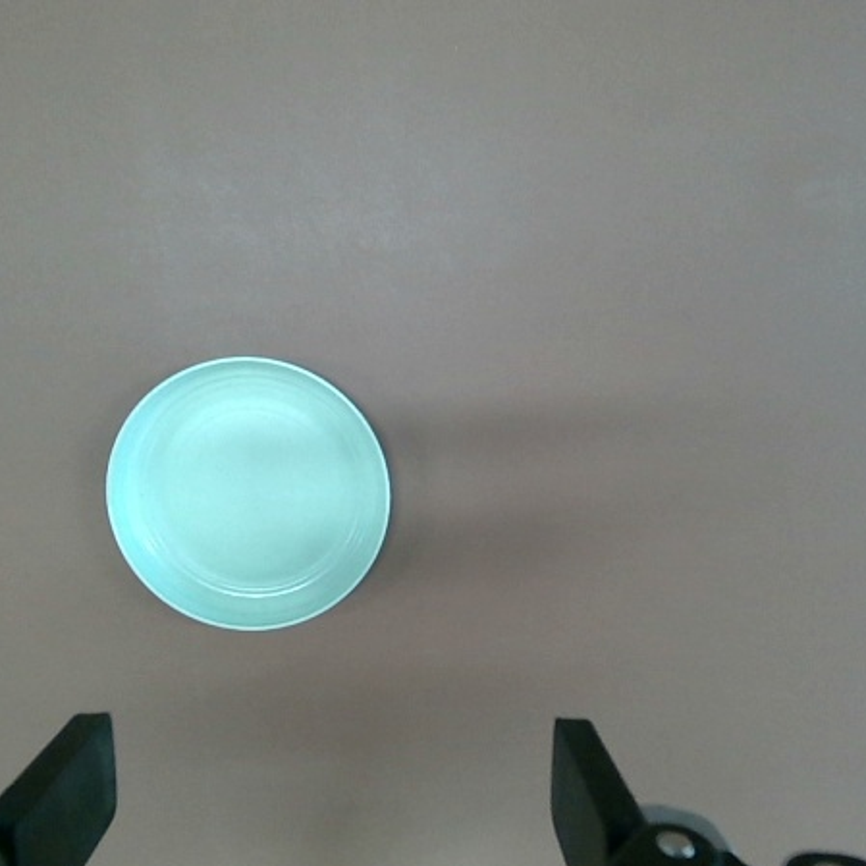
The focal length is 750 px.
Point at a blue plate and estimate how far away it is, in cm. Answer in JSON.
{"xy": [245, 471], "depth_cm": 54.4}
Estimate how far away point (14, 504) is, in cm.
54.9
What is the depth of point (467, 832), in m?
0.604
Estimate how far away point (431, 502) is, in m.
0.557
